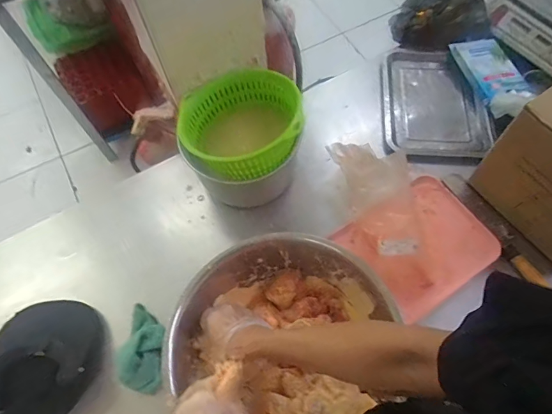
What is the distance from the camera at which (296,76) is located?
0.915 m

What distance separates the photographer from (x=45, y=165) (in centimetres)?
192.6

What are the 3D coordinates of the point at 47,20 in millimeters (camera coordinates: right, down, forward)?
(-948, -777, 1636)

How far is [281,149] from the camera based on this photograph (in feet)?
2.195

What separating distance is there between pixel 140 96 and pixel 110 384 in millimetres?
1290

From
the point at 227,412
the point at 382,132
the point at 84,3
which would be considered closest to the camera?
the point at 227,412

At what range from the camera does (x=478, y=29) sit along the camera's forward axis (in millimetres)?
943

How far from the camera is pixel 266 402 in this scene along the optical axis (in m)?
0.586

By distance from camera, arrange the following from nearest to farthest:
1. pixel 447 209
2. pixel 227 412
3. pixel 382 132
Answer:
pixel 227 412 < pixel 447 209 < pixel 382 132

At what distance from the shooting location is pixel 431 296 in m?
0.711

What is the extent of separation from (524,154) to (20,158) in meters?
2.121

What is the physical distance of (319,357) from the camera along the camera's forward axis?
1.606 ft

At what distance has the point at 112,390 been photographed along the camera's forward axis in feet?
2.445

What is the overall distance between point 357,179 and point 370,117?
251 millimetres

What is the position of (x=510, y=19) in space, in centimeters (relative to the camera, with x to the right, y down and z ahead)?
(55.0, -43.9, 89.5)

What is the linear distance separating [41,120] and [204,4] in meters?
1.758

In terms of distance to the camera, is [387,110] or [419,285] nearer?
[419,285]

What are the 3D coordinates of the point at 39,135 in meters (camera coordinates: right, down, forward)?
(-1.182, -0.358, 1.974)

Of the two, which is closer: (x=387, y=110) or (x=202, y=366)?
(x=202, y=366)

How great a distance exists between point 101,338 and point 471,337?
0.639 metres

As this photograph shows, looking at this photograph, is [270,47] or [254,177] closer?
[254,177]

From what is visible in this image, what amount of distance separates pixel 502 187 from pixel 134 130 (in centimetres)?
77.1

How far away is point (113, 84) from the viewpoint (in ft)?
5.401
